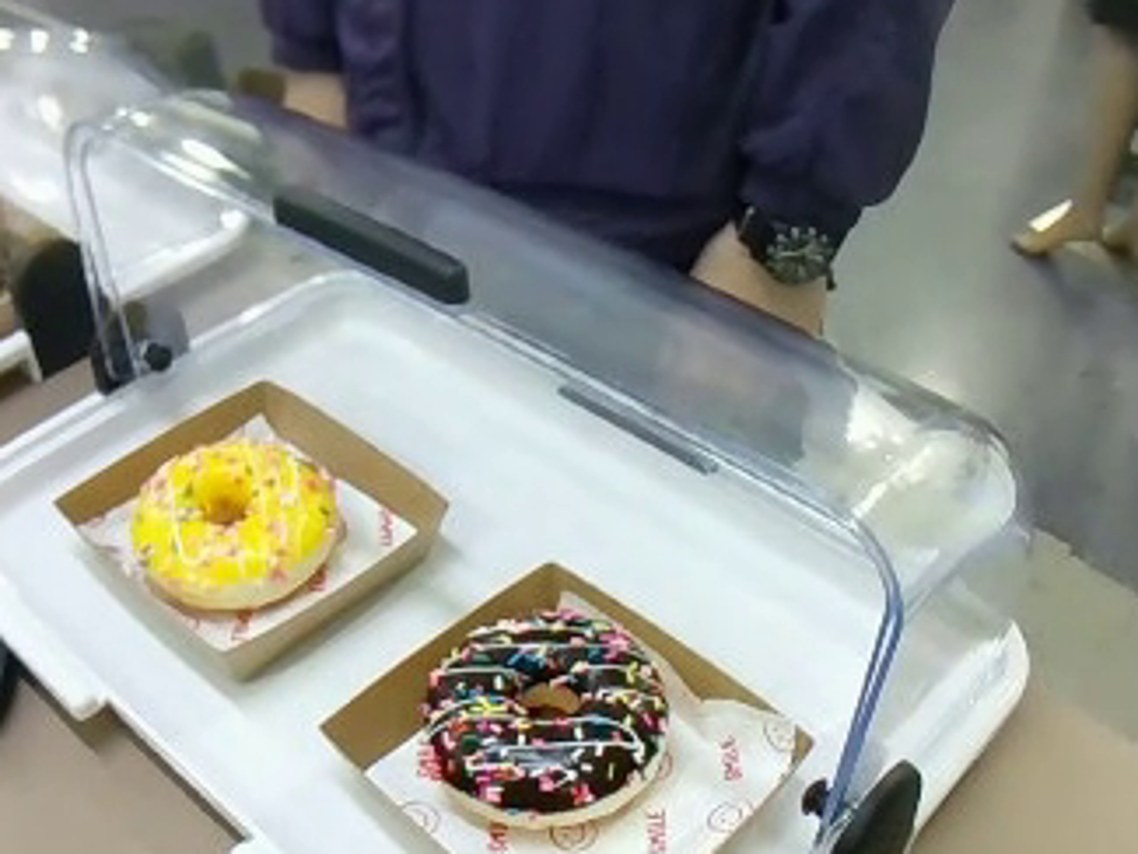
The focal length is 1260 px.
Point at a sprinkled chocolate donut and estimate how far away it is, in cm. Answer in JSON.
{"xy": [544, 712], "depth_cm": 46.9}
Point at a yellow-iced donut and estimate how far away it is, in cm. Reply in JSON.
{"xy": [239, 526], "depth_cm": 55.5}
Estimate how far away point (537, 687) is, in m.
0.476
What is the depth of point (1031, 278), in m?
2.383
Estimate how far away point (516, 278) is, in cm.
41.1
